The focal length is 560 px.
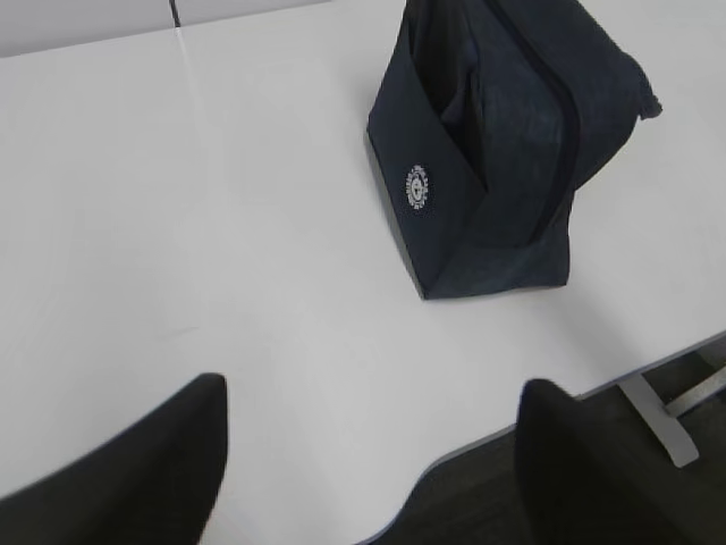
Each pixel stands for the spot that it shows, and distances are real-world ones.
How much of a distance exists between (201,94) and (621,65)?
1.379ft

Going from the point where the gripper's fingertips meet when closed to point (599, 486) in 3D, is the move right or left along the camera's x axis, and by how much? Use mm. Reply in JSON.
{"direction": "right", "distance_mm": 33}

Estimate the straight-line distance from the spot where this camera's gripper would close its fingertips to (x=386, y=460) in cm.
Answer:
26.1

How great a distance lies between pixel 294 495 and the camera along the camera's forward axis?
1.133ft

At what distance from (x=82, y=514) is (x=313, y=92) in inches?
23.01

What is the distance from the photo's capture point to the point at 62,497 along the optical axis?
70 millimetres

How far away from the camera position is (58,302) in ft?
1.40

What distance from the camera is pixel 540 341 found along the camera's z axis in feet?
1.39

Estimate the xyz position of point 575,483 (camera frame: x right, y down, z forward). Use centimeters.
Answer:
(3.5, 3.8, 9.2)

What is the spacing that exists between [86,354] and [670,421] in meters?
1.09

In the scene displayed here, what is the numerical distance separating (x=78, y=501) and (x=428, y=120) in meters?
0.37

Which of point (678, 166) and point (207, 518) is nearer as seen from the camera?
point (207, 518)

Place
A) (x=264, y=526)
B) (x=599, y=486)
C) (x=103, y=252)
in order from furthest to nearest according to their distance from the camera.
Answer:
(x=103, y=252)
(x=264, y=526)
(x=599, y=486)

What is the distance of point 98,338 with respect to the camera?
40.9 cm

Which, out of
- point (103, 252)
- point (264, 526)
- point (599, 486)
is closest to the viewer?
point (599, 486)

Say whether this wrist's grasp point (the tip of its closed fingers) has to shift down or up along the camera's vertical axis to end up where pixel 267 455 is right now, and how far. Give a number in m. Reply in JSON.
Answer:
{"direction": "down", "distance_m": 0.098}

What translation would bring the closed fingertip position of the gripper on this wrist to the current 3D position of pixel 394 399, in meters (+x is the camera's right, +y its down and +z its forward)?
(0.019, 0.069, 0.268)

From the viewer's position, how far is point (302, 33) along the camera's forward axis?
687mm

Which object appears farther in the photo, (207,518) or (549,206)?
(549,206)

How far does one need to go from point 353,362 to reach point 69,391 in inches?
7.64

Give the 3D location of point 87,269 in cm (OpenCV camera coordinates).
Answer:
(-21.9, 1.3, 44.7)

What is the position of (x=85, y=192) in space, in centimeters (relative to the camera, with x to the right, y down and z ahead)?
(-24.7, -5.5, 50.1)

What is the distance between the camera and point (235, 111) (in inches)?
23.01

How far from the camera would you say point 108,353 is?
40.1cm

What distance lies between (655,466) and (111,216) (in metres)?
0.48

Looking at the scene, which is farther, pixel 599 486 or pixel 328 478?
pixel 328 478

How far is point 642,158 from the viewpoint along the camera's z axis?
562mm
